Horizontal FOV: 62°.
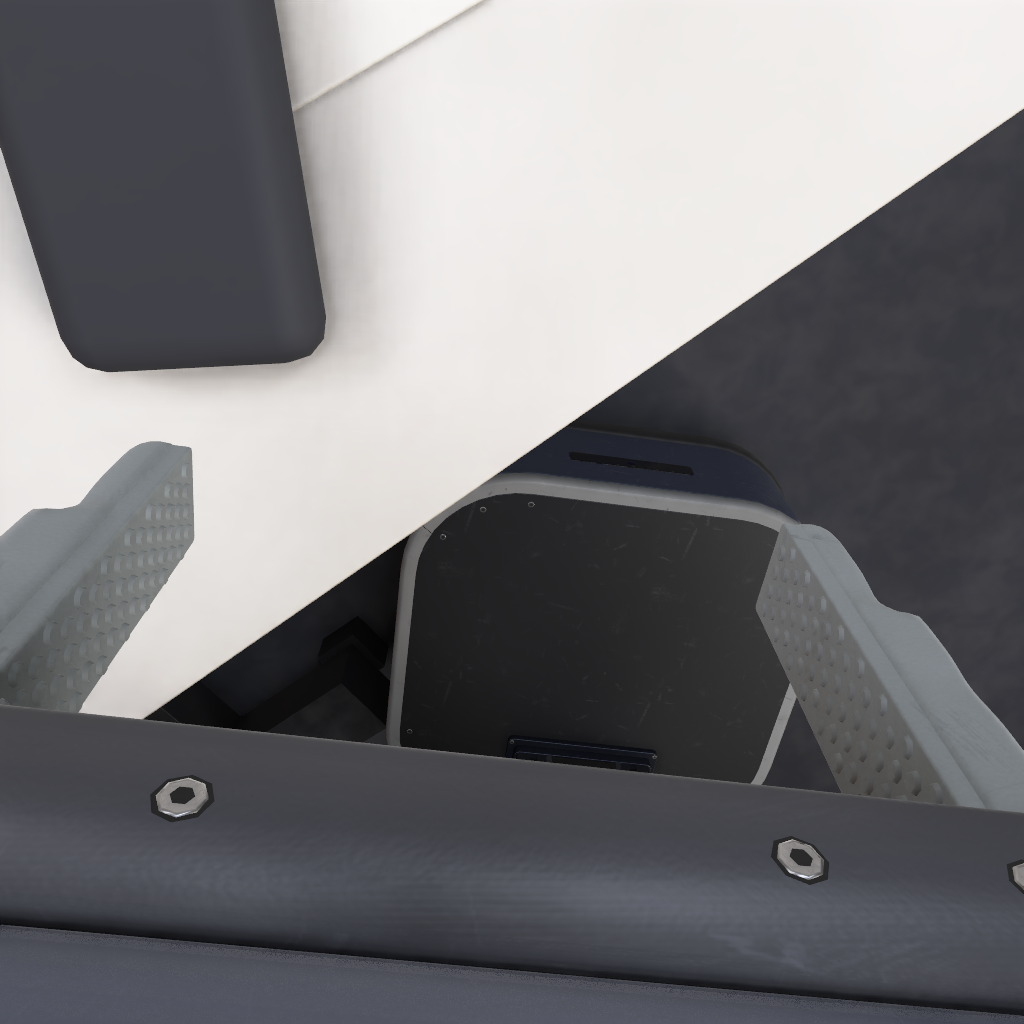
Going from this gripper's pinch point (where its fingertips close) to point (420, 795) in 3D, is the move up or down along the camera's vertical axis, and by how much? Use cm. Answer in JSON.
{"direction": "down", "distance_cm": 2.0}

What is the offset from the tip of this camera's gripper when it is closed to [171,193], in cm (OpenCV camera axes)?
(-9.7, -9.9, 9.2)

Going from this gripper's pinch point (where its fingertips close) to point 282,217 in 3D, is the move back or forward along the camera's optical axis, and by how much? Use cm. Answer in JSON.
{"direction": "forward", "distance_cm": 9.8}

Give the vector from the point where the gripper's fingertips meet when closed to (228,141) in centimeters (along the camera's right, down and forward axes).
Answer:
(-7.8, -11.1, 8.4)

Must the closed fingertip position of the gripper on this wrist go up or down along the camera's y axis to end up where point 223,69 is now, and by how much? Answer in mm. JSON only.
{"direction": "up", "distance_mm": 128}

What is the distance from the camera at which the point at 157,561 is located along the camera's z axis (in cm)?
14.2

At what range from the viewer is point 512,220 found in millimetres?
290

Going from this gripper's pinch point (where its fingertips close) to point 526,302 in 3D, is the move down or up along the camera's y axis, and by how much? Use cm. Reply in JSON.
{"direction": "up", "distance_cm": 7.8}

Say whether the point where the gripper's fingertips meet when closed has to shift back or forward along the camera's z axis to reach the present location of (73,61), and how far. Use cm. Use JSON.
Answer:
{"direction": "forward", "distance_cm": 7.6}

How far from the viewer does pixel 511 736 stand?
1.026 meters

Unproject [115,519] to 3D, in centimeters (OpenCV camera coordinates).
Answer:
(-6.0, 0.1, 12.9)

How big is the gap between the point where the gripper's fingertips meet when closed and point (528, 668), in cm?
83.8

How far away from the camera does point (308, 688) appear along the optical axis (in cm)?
118.8

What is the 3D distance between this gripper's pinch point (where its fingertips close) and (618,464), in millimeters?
790

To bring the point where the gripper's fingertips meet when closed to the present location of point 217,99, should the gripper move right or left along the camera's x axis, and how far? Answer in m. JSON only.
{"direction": "left", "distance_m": 0.079}

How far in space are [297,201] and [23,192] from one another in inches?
3.20

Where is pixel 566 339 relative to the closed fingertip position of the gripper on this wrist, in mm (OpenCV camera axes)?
(24, -66, 145)

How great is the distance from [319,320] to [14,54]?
0.356ft

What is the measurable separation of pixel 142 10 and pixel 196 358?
0.326 feet

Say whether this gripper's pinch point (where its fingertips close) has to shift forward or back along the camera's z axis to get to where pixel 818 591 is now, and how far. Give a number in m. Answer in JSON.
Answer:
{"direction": "back", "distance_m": 0.021}
